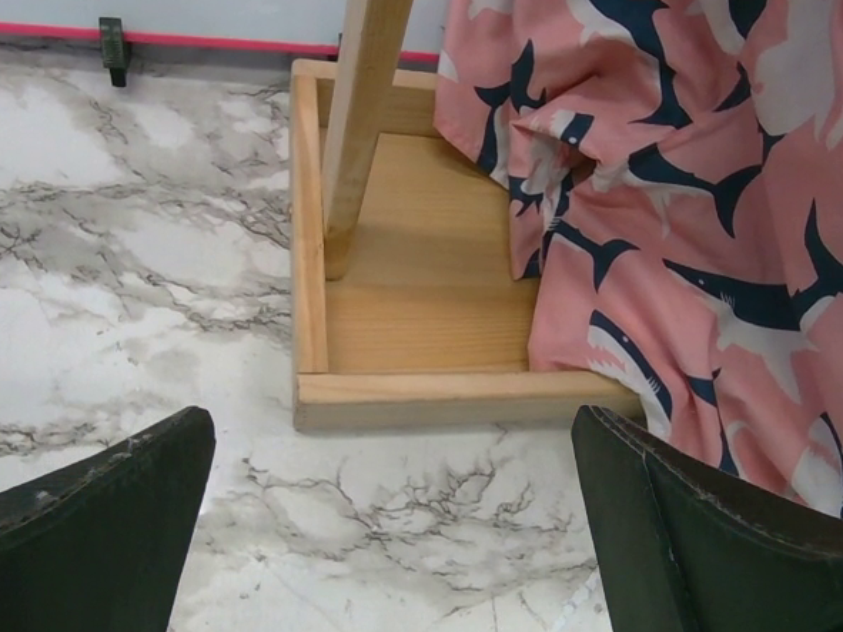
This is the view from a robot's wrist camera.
- How far is it, along the gripper's heading, from the fingertips to the wooden rack at pixel (414, 310)?
A) 29.5 cm
B) 19.5 cm
C) 12.8 cm
D) 8.4 cm
- B
